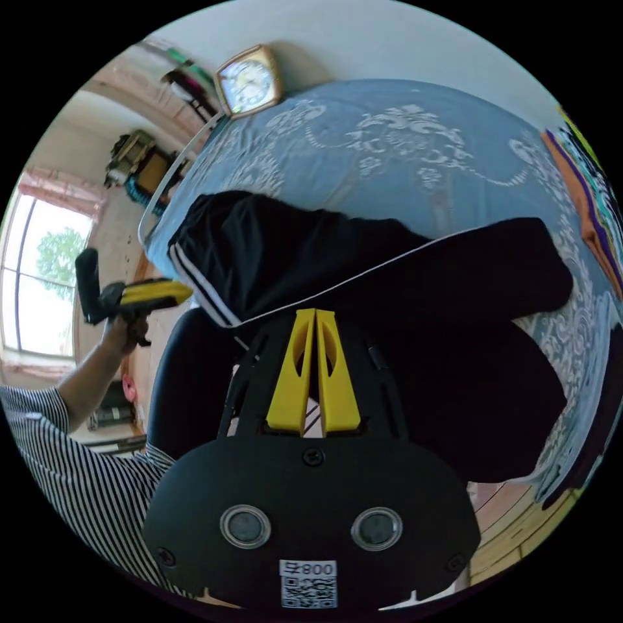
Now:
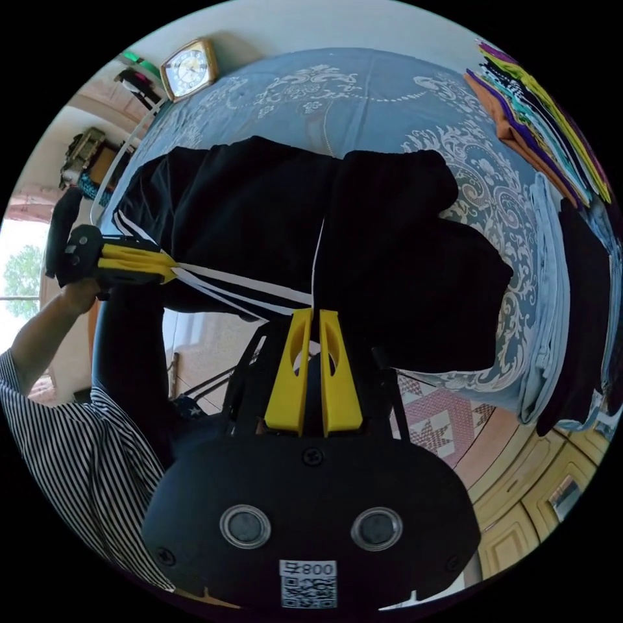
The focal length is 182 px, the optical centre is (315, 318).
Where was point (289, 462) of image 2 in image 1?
on the gripper
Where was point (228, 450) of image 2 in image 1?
on the gripper
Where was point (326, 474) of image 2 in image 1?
on the gripper
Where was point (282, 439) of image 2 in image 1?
on the gripper
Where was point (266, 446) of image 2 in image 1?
on the gripper
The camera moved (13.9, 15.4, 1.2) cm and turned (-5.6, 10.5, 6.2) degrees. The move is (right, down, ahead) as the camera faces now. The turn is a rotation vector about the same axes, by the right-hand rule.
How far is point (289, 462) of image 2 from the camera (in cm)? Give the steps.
Same point in image 1: it moves with the camera, so can't triangulate
Estimated depth ~ 4.3 cm
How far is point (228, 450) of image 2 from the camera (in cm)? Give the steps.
Same point in image 1: it moves with the camera, so can't triangulate
Estimated depth ~ 4.4 cm
